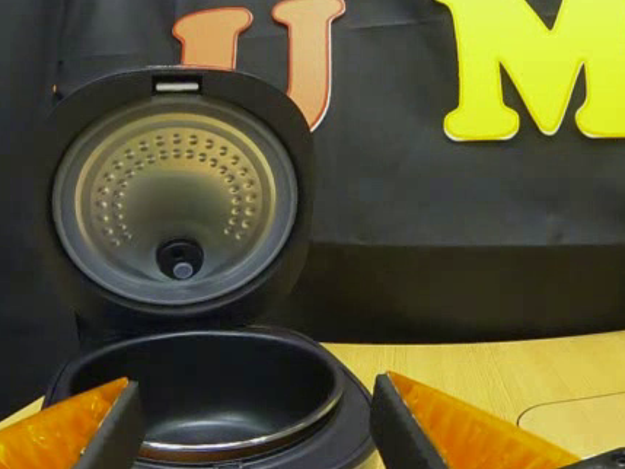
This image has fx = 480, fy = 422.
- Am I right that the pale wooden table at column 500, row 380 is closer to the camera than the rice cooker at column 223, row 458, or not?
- No.
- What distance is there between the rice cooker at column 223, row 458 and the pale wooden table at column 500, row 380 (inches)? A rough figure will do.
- 18 inches.
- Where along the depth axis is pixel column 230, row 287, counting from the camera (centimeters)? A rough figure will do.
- 38 centimeters.
